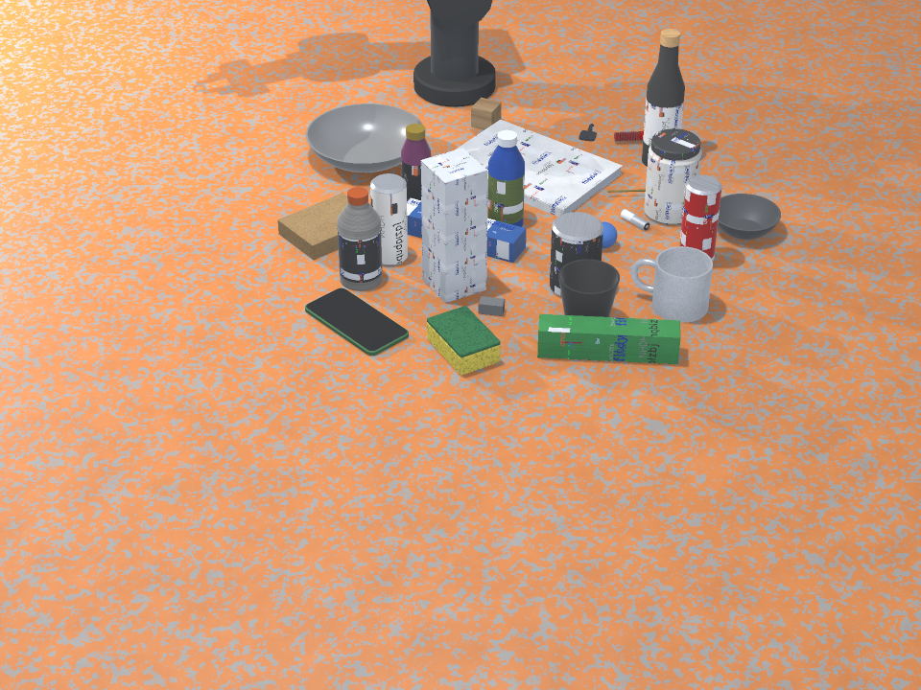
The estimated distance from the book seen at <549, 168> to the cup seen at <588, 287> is 37 centimetres.
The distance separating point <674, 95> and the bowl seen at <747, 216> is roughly 23 centimetres.
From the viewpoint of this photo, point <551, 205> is 270 centimetres away.
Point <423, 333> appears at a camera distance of 245 centimetres.
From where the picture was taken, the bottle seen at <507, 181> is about 261 centimetres away.
